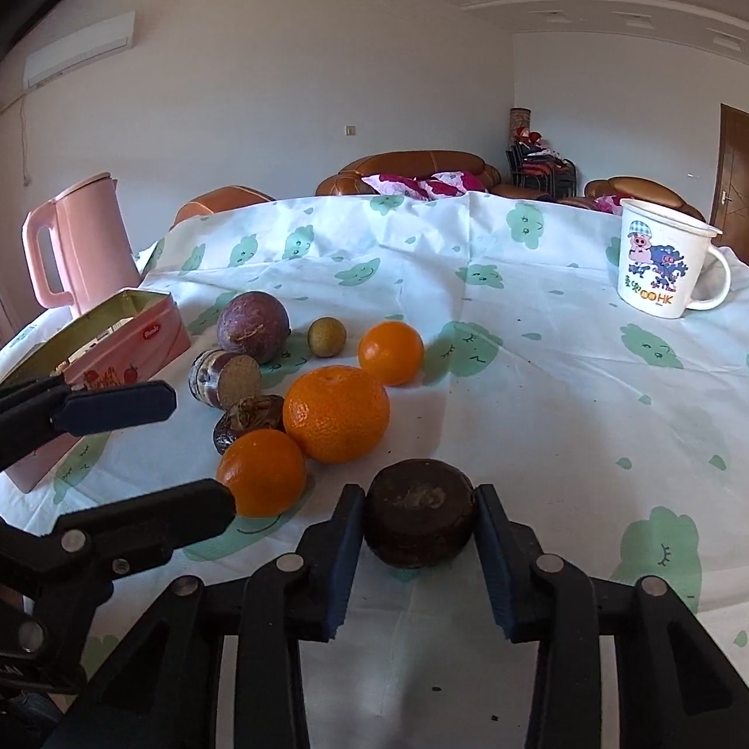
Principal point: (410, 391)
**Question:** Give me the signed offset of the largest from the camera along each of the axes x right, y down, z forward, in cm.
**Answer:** (-3.1, 0.4, 13.8)

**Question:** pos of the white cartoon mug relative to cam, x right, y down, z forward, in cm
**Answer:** (21.0, -12.2, 23.0)

